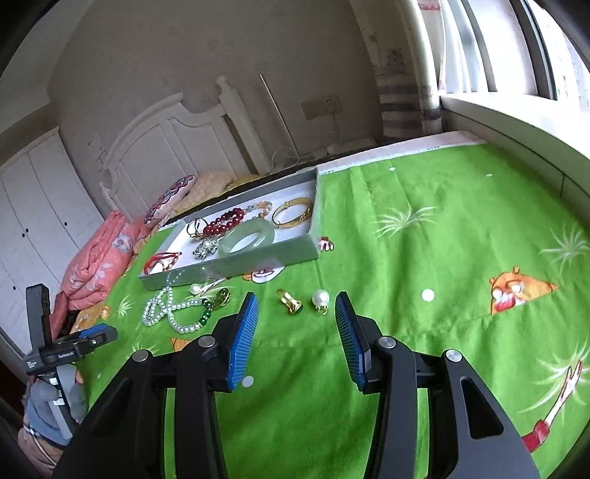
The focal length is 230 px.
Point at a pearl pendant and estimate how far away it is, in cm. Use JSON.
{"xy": [319, 299], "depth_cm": 16.9}
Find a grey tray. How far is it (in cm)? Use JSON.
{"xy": [173, 279], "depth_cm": 27.5}
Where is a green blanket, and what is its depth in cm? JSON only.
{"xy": [423, 228], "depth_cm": 18.7}
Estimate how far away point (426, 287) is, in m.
0.143
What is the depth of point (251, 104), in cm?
94.3
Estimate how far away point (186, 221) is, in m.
0.421
